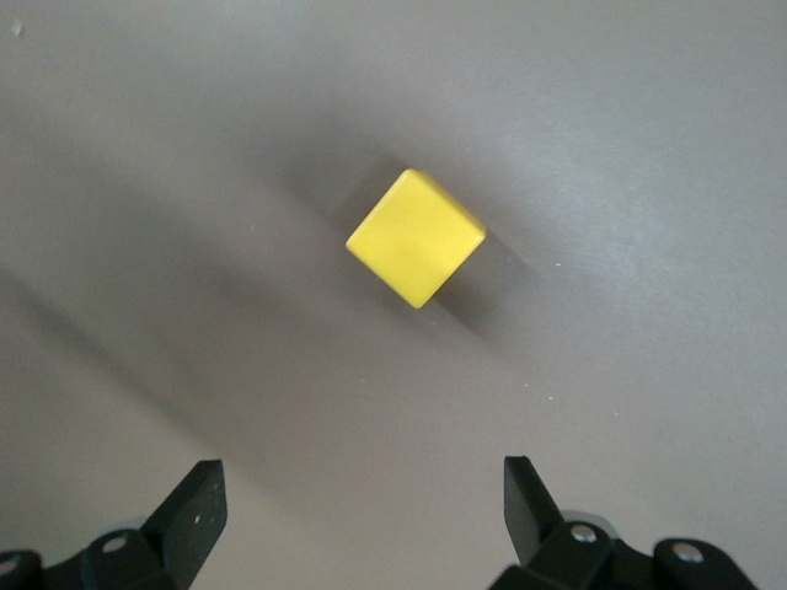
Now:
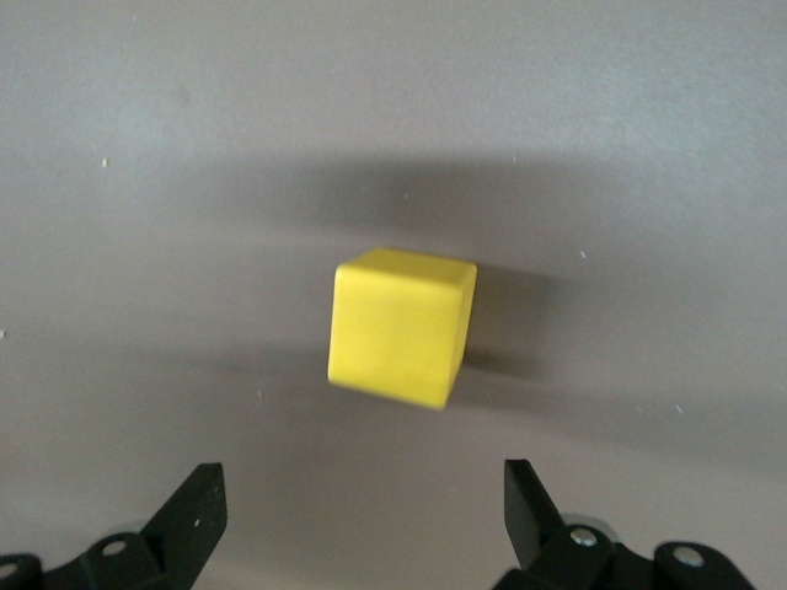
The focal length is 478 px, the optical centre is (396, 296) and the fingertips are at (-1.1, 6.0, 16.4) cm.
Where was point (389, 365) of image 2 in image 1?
[397, 257]
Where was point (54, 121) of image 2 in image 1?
out of view
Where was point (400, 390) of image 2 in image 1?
[396, 279]
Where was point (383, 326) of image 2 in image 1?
[413, 227]
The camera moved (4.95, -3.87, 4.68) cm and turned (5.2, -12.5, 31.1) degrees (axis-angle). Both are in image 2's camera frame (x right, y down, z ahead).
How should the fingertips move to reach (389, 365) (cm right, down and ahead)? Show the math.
Match in image 1: (397, 257)
Lens distortion: small
Without the rotation = (397, 257) rotated by (-5.2, 12.5, -31.1) degrees = (488, 275)
Disparity in x = 488 - 389 = 99 px
Pixels from centre = 488 - 396 = 92 px
Depth = (focal length * move right - pixels from centre * move ahead) / disparity = (478 * 4.95 - 92 * 4.68) / 99 = (2366.1 - 430.56) / 99 = 1935.54 / 99 = 19.6 cm
Right of the camera = (x - centre x) * depth / focal length = (389 - 396) * 19.6 / 478 = -0.3 cm
Down from the camera = (y - centre y) * depth / focal length = (365 - 296) * 19.6 / 478 = 2.8 cm
From the fingertips = (right, down, depth) - fingertips = (-0.3, 2.8, 19.6) - (-1.1, 6.0, 16.4) = (0.8, -3.2, 3.2) cm
Between the fingers? no
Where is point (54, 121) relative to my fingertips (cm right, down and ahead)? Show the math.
Match in image 1: out of view, so can't triangulate
Depth by eye ≈ 26.2 cm
Right of the camera ≈ -19.0 cm
Down from the camera ≈ -9.8 cm
From the fingertips = (right, down, depth) - fingertips = (-19.0, -9.8, 26.2) - (-1.1, 6.0, 16.4) = (-17.9, -15.8, 9.8) cm
Between the fingers? no
